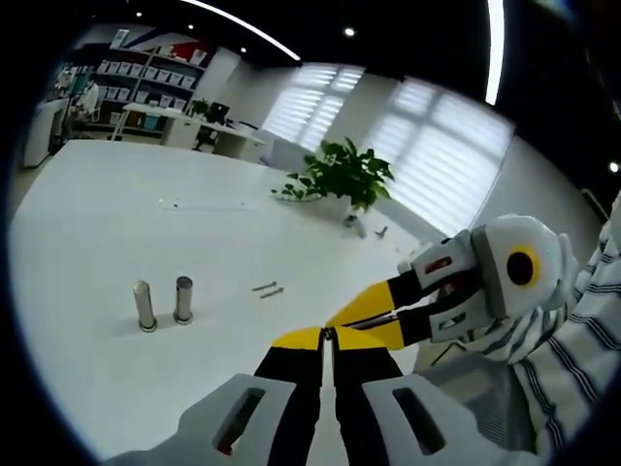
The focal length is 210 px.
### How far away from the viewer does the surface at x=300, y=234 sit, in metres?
around 0.607 m

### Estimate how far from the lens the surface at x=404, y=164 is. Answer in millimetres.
around 2337 mm

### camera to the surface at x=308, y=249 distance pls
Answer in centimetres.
around 54.9 cm

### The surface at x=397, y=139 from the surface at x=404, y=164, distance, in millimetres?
around 372 mm

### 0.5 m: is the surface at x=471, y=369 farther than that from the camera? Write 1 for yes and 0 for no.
0

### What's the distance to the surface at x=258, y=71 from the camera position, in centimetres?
around 412.0 cm

